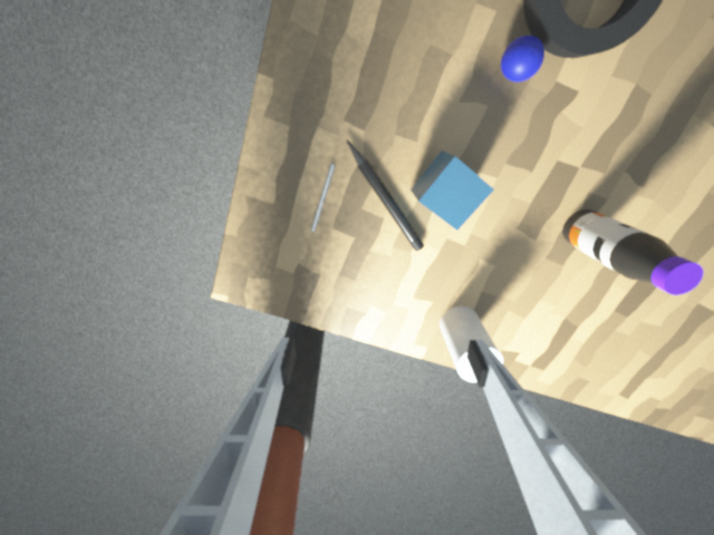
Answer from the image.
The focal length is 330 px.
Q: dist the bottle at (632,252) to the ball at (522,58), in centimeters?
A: 20.0 centimetres.
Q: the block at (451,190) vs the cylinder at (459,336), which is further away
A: The cylinder.
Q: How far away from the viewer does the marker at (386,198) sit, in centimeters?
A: 36.6 centimetres.
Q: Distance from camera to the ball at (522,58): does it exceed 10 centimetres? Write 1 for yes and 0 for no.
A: 1
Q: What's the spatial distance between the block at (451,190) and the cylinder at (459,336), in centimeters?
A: 17.6 centimetres.
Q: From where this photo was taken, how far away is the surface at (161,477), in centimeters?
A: 175.6 centimetres.
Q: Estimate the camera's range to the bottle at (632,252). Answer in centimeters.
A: 30.2 centimetres.
